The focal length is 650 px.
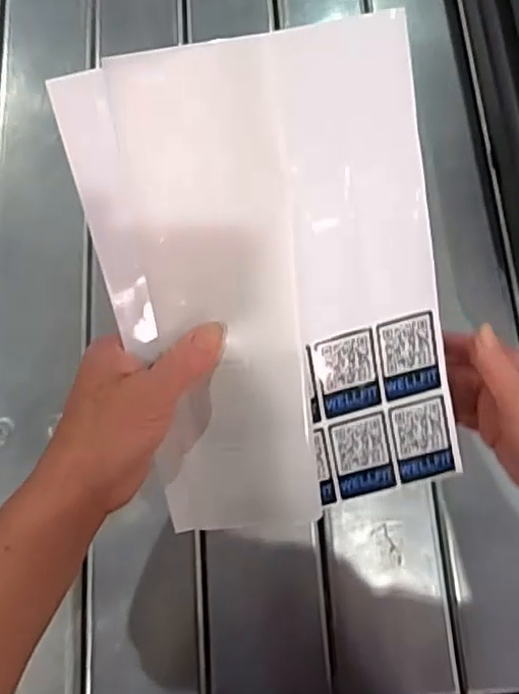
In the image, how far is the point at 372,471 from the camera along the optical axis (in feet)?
1.285

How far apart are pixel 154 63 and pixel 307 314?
147mm

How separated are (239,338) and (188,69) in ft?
0.456

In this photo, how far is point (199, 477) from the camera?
1.265ft

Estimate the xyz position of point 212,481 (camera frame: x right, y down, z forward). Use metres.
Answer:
(-0.028, 0.075, 0.386)

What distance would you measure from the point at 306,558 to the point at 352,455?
8.45 inches

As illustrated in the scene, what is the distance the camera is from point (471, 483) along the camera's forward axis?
576 millimetres

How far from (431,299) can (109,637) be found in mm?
395

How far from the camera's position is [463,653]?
557mm

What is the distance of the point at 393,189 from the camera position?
32.6 centimetres

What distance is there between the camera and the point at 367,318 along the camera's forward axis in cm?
35.8

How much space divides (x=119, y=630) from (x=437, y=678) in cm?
26.0

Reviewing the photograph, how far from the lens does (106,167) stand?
11.51 inches

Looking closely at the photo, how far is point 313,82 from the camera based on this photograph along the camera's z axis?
296 millimetres

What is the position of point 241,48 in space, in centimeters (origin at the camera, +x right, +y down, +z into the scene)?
(-0.8, -13.9, 28.6)

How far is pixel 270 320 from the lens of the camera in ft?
1.129

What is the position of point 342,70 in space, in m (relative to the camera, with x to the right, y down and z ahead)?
(0.039, -0.132, 0.296)

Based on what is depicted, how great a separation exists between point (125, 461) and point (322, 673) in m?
0.330
